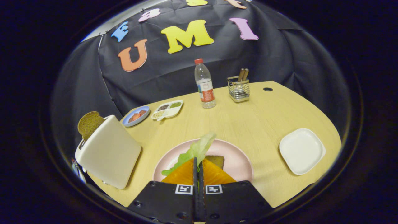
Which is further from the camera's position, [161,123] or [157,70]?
[157,70]

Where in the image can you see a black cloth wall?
[279,62]

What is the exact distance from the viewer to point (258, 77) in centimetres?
68.2

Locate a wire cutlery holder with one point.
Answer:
[238, 88]

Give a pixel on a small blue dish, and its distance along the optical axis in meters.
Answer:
(136, 116), 0.484 meters

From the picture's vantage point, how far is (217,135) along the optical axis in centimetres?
27.8

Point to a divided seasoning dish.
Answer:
[167, 110]

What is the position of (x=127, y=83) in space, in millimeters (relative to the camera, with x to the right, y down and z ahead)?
(-658, -314, 665)

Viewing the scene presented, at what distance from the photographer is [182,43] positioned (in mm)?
547

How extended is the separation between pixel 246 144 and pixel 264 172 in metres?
0.10

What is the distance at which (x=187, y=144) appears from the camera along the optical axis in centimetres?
24.6

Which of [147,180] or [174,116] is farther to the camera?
[174,116]

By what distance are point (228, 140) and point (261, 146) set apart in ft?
0.30

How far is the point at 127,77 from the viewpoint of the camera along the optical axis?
0.64 m

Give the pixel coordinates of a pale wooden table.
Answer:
(249, 124)

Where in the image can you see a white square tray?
(301,151)

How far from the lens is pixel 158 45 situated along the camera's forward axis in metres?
0.54

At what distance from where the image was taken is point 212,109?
42.0cm

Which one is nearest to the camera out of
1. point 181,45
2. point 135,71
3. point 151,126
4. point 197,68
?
point 197,68

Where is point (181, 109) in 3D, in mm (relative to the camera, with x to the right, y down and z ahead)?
(-98, -26, 473)

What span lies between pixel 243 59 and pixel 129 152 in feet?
2.96

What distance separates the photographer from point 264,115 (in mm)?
305

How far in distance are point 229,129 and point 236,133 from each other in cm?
3.0
